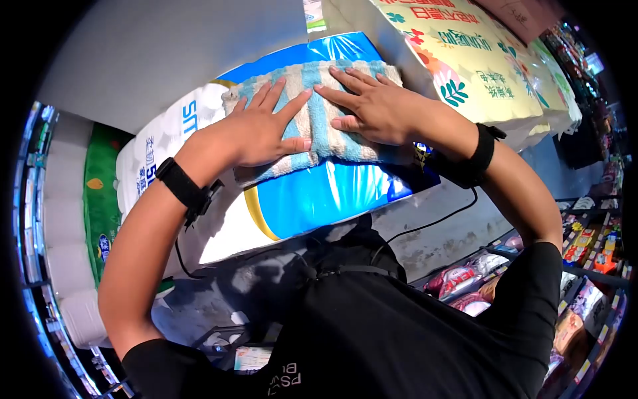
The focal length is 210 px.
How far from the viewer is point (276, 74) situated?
0.270 meters

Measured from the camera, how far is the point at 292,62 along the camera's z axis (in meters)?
0.278

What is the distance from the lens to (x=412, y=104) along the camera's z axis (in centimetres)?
18.2

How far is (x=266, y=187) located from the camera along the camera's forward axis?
0.276m

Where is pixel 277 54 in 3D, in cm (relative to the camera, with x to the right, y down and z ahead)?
(-8.6, -28.4, 27.6)

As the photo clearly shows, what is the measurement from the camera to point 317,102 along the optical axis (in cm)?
25.1

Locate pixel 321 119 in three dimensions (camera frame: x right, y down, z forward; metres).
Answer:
(-0.005, -0.123, 0.245)

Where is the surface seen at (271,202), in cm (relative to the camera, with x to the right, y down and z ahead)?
(-7.5, -1.6, 27.6)

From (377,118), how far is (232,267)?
153.5cm

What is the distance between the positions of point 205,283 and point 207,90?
168.1 centimetres

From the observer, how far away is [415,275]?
1370mm

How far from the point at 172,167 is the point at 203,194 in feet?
0.145

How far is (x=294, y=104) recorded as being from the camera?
0.252 metres

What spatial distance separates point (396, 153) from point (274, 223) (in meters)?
0.188

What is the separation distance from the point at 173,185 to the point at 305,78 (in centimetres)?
23.9

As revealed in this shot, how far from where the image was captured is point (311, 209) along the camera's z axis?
10.85 inches

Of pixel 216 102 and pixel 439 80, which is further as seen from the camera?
pixel 216 102

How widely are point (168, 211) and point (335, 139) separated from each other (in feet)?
0.645

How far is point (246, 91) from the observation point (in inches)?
10.38
